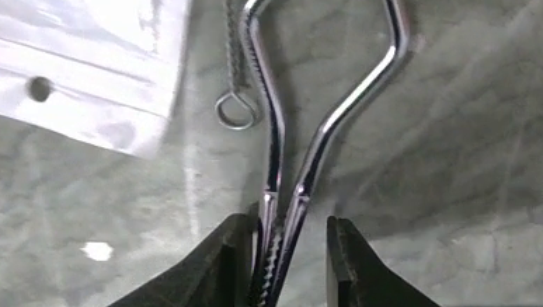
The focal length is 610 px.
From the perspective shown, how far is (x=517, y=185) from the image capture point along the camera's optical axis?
0.14 m

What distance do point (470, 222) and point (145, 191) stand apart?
8.0 centimetres

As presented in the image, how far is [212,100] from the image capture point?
0.14m

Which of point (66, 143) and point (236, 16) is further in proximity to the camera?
point (66, 143)

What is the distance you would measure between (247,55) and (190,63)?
1.3cm

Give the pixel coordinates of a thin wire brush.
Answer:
(233, 110)

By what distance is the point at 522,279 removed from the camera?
0.494 feet

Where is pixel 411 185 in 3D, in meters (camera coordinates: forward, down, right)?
(0.143, 0.008, 0.033)

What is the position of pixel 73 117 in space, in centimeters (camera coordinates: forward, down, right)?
(14.5, -0.8, -4.6)

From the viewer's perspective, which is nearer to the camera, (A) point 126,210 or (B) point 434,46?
(B) point 434,46

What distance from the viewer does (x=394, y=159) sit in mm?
140

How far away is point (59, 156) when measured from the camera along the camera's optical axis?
0.15 meters

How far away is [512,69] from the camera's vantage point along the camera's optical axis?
127 millimetres

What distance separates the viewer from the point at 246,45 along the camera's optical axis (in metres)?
0.13

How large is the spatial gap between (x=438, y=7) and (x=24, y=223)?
11.7 cm

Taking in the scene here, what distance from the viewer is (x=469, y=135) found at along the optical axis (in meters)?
0.14
